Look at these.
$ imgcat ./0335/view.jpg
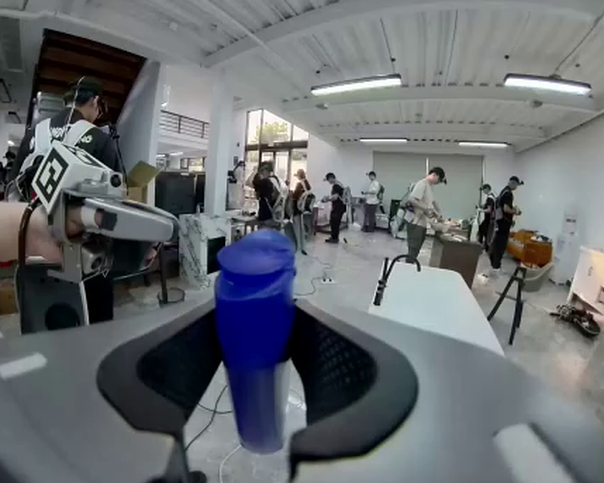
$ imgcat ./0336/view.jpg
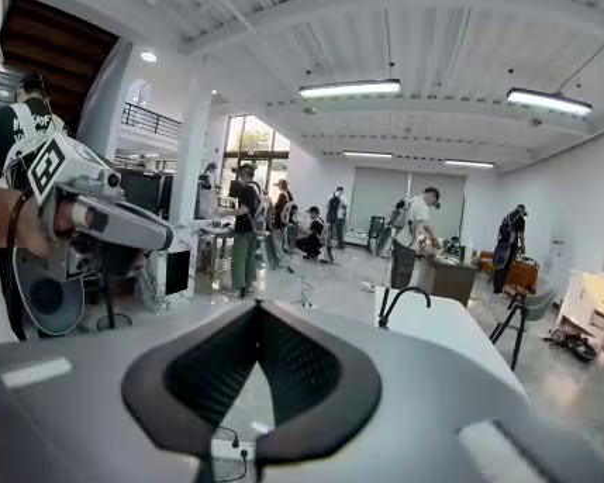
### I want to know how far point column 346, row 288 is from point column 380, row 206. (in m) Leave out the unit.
3.11

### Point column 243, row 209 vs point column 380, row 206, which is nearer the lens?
point column 243, row 209

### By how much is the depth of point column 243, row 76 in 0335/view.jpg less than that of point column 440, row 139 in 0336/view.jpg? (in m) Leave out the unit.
1.52

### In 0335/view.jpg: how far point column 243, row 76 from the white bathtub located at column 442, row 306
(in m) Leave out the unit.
3.72

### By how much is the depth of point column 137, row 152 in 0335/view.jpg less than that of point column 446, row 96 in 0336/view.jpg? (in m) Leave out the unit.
0.31

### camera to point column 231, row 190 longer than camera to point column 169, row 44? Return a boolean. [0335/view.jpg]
True

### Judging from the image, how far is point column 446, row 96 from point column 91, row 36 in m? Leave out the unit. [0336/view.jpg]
4.59

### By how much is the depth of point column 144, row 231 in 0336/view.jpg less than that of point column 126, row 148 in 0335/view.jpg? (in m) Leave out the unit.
2.08

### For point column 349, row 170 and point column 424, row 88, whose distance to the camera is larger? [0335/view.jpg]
point column 349, row 170

